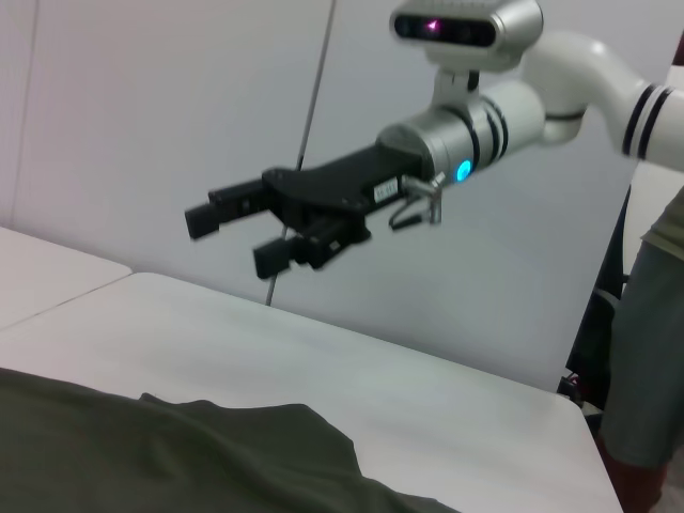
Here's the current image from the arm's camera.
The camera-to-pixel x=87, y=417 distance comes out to 0.494 m.
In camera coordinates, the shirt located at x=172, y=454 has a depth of 0.468 m.
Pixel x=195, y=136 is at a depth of 0.852 m.
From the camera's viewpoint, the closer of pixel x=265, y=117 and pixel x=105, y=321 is pixel x=105, y=321.
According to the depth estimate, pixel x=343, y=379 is 0.698 m from the camera.
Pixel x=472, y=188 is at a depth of 0.802 m.
